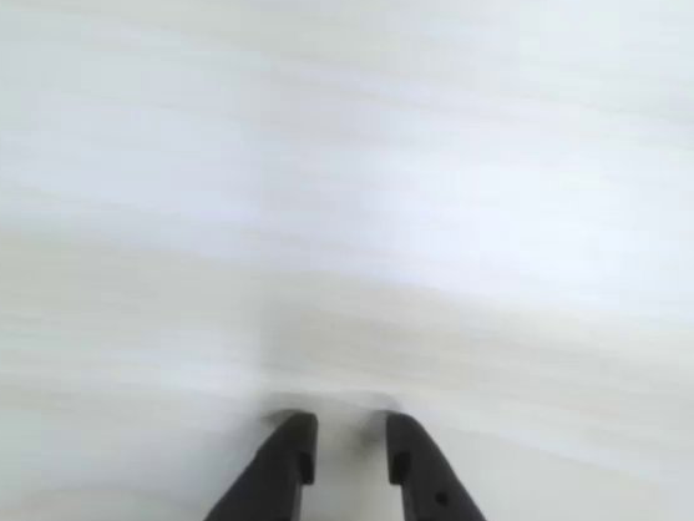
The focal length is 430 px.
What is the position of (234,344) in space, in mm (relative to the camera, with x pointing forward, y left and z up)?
(124, 33, -25)

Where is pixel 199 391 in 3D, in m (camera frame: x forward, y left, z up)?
(0.123, 0.044, -0.039)

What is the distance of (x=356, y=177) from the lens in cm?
13.2

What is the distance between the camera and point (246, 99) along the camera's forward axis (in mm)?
129

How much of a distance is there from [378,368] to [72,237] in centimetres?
9.8

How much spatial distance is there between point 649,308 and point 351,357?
9.2cm

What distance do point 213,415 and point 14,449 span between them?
0.061m

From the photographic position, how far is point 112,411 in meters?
0.119

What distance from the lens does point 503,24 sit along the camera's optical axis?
0.141m

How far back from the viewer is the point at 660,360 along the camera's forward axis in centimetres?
14.0

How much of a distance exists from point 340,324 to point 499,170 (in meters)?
0.066

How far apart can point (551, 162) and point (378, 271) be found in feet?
0.202

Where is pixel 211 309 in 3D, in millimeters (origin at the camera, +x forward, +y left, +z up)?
(123, 40, -14)

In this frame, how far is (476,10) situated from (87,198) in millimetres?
127

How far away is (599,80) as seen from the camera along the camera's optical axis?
5.66 inches

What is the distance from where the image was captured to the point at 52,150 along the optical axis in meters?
0.120

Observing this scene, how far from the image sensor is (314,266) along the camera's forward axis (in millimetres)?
128

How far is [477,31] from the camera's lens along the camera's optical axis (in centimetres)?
14.0
